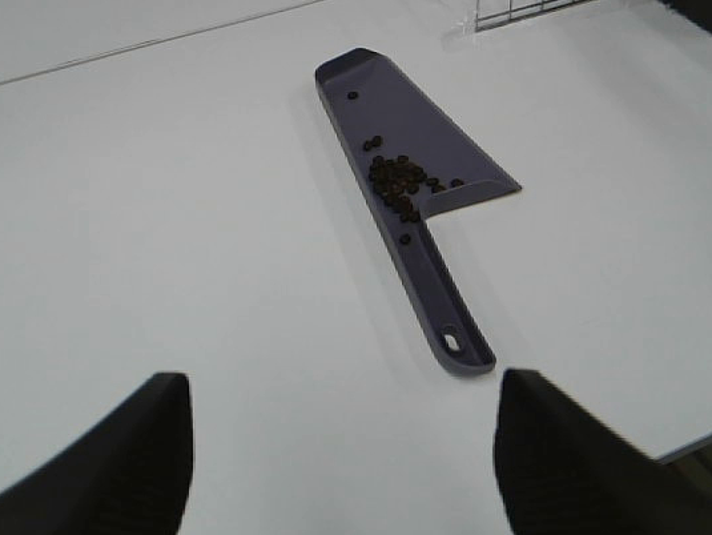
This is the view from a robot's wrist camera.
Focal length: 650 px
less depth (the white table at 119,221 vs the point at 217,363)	point at 217,363
